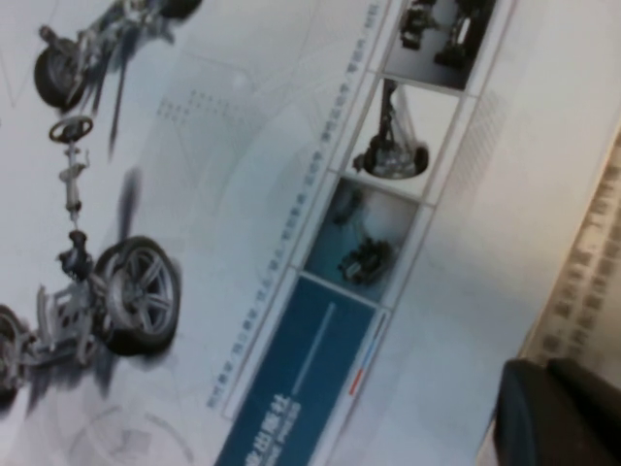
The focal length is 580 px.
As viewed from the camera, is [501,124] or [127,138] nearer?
[501,124]

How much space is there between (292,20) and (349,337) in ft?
0.307

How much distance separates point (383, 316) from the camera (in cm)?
14.8

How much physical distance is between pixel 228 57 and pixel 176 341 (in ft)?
0.285

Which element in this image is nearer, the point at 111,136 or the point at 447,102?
the point at 447,102

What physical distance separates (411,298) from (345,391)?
29 mm

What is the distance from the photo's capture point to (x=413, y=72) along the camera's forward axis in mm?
157

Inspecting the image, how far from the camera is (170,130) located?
18.3 centimetres

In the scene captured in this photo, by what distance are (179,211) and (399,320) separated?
0.252 ft

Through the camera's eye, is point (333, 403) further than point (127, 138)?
No

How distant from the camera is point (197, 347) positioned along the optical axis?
16.8 centimetres

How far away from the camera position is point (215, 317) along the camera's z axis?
167 millimetres

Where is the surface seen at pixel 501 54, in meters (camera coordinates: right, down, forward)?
(0.049, -0.049, 0.148)

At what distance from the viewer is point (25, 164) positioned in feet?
0.658

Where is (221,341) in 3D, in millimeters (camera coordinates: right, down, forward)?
(-24, 26, 165)

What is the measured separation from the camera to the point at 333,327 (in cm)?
15.2

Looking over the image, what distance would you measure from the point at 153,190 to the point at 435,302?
0.094 meters

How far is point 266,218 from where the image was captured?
0.166 meters

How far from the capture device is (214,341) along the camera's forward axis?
0.545 ft

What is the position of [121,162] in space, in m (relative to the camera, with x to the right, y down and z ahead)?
(-0.059, -0.028, 0.188)

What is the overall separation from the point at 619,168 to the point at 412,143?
0.048 m
